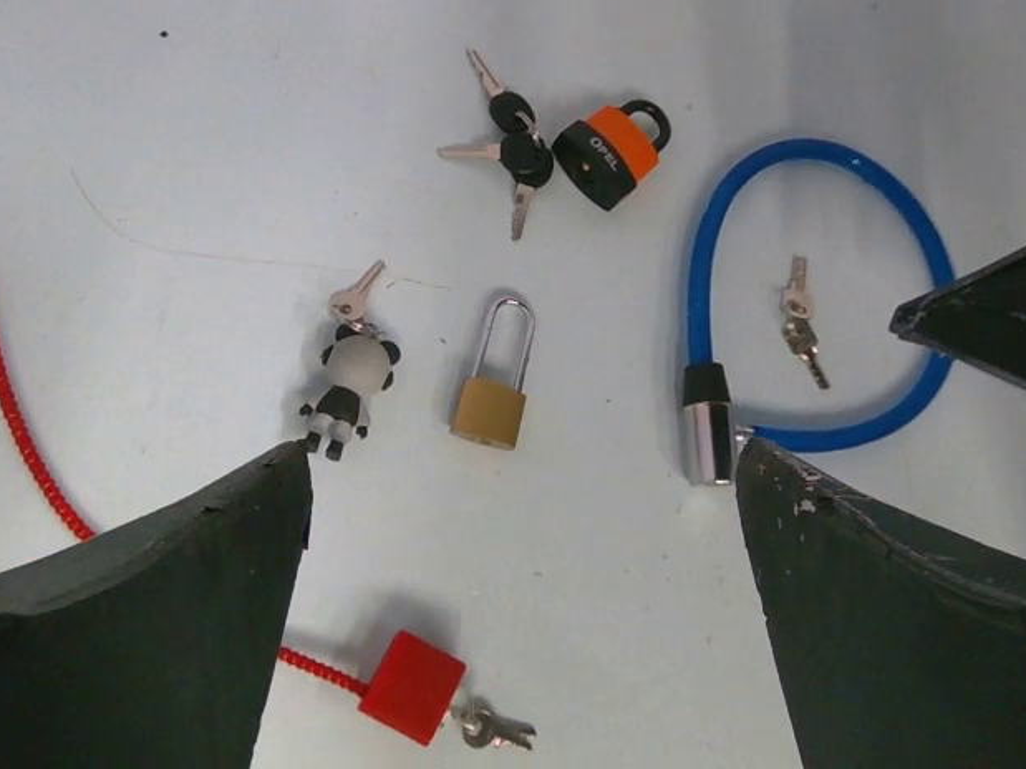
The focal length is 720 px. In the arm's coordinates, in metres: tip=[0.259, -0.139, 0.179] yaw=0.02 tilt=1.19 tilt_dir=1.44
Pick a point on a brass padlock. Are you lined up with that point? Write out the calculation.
Brass padlock: pixel (489, 408)
Where the gripper would land if lowered straight down: (392, 528)
Gap right in the image ~ 0.038 m
Gap up in the image ~ 0.052 m
Image right, in the arm's axes = (cos(yaw), sin(yaw)) = (cos(0.02), sin(0.02)) = (1.000, 0.020)
Image up, in the arm's axes = (-sin(yaw), cos(yaw)) = (-0.020, 1.000)
Move = gap right * image right + gap up * image up = 0.038 * (1.000, 0.020) + 0.052 * (-0.020, 1.000) = (0.037, 0.053) m
Target = tip + move = (0.259, -0.139) + (0.037, 0.053) = (0.296, -0.086) m
Distance to move = sqrt(0.037**2 + 0.053**2) = 0.065 m
Lined up (within 0.02 m)? 0.065 >= 0.02, so no
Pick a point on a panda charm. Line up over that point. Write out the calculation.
Panda charm: pixel (358, 358)
Where the gripper would land if lowered straight down: (392, 528)
Gap right in the image ~ -0.020 m
Gap up in the image ~ 0.068 m
Image right, in the arm's axes = (cos(yaw), sin(yaw)) = (cos(0.02), sin(0.02)) = (1.000, 0.020)
Image up, in the arm's axes = (-sin(yaw), cos(yaw)) = (-0.020, 1.000)
Move = gap right * image right + gap up * image up = -0.020 * (1.000, 0.020) + 0.068 * (-0.020, 1.000) = (-0.021, 0.068) m
Target = tip + move = (0.259, -0.139) + (-0.021, 0.068) = (0.238, -0.071) m
Distance to move = sqrt((-0.021)**2 + 0.068**2) = 0.071 m
Lined up to begin with (within 0.02 m)? 0.071 >= 0.02, so no
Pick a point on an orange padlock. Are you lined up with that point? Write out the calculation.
Orange padlock: pixel (602, 148)
Where the gripper would land if lowered straight down: (392, 528)
Gap right in the image ~ 0.091 m
Gap up in the image ~ 0.187 m
Image right, in the arm's axes = (cos(yaw), sin(yaw)) = (cos(0.02), sin(0.02)) = (1.000, 0.020)
Image up, in the arm's axes = (-sin(yaw), cos(yaw)) = (-0.020, 1.000)
Move = gap right * image right + gap up * image up = 0.091 * (1.000, 0.020) + 0.187 * (-0.020, 1.000) = (0.087, 0.189) m
Target = tip + move = (0.259, -0.139) + (0.087, 0.189) = (0.346, 0.050) m
Distance to move = sqrt(0.087**2 + 0.189**2) = 0.208 m
Lined up (within 0.02 m)? 0.208 >= 0.02, so no
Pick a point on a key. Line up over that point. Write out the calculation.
Key: pixel (803, 342)
Where the gripper would land if lowered straight down: (392, 528)
Gap right in the image ~ 0.221 m
Gap up in the image ~ 0.107 m
Image right, in the arm's axes = (cos(yaw), sin(yaw)) = (cos(0.02), sin(0.02)) = (1.000, 0.020)
Image up, in the arm's axes = (-sin(yaw), cos(yaw)) = (-0.020, 1.000)
Move = gap right * image right + gap up * image up = 0.221 * (1.000, 0.020) + 0.107 * (-0.020, 1.000) = (0.219, 0.111) m
Target = tip + move = (0.259, -0.139) + (0.219, 0.111) = (0.478, -0.028) m
Distance to move = sqrt(0.219**2 + 0.111**2) = 0.246 m
Lined up to begin with (within 0.02 m)? 0.246 >= 0.02, so no
